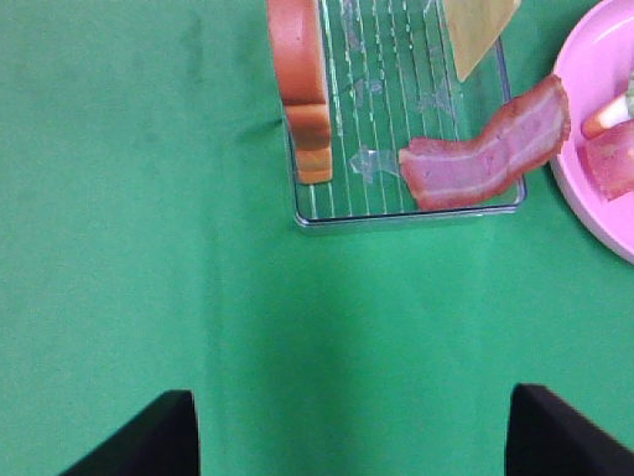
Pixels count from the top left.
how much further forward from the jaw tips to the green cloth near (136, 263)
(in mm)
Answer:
around 230 millimeters
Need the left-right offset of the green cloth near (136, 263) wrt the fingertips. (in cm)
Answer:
left: 11.9 centimeters
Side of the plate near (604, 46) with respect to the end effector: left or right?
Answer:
right
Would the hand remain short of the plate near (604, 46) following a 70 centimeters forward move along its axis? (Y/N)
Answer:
N
